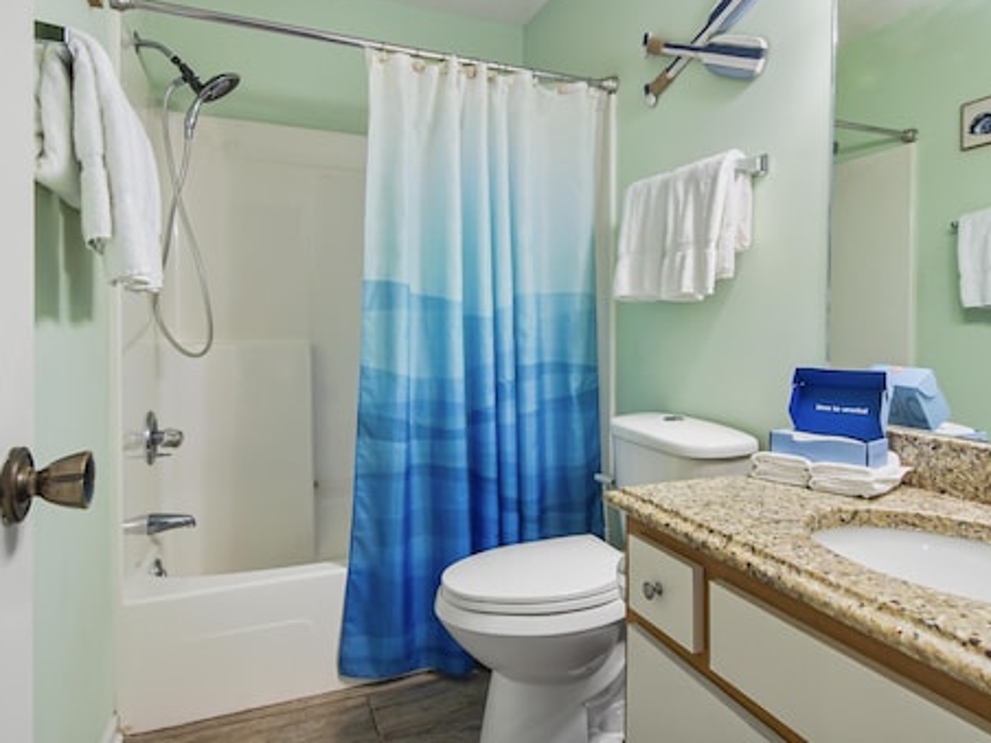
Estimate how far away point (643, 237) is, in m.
1.672
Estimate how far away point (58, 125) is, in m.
0.912
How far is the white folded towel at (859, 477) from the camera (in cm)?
97.5
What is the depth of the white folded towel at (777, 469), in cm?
103.4
